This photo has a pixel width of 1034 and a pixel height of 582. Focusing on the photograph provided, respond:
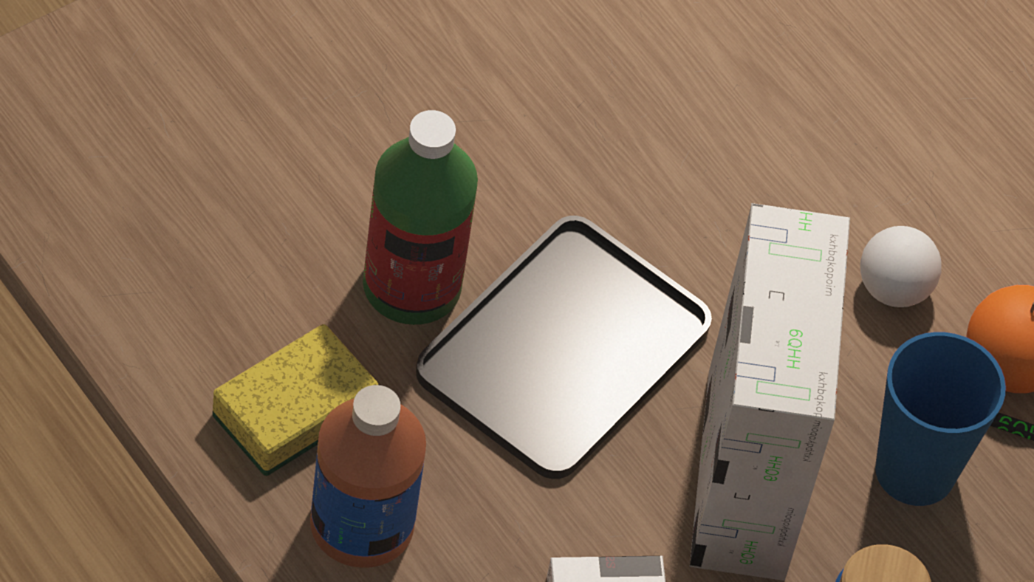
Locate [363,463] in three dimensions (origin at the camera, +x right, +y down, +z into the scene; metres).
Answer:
(-0.098, 0.110, 2.477)

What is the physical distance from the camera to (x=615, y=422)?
263.7 cm

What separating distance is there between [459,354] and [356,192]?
15.3cm

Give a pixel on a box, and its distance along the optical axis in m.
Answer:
[770, 391], 2.431 m

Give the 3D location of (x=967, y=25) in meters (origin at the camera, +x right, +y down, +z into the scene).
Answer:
(0.334, -0.197, 2.874)

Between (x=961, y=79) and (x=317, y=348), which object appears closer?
(x=317, y=348)

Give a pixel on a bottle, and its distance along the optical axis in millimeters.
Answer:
(367, 478), 2480 millimeters

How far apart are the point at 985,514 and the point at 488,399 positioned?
0.35 meters

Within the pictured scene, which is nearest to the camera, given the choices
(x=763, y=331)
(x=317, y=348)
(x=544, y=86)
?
(x=763, y=331)

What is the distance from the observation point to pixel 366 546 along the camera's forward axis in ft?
8.34

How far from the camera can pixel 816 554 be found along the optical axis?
8.550ft

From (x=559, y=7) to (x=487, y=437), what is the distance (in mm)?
378

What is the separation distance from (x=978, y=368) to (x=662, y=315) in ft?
0.78

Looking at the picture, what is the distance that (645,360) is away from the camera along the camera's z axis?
267.7cm

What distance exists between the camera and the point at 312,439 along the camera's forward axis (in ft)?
8.54

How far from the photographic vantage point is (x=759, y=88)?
282.2 cm

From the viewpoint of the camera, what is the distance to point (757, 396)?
2.43 metres

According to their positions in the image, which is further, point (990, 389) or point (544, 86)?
point (544, 86)

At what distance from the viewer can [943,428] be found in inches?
99.85
